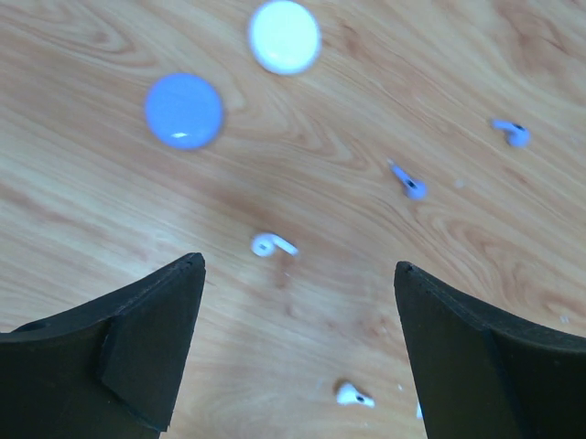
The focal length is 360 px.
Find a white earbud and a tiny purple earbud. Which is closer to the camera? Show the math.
White earbud: pixel (263, 246), depth ≈ 25.5 cm
Tiny purple earbud: pixel (517, 136), depth ≈ 29.4 cm
Depths: 25.5 < 29.4
Answer: white earbud
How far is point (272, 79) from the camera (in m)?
0.26
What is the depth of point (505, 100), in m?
0.30
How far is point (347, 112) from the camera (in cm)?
27.4
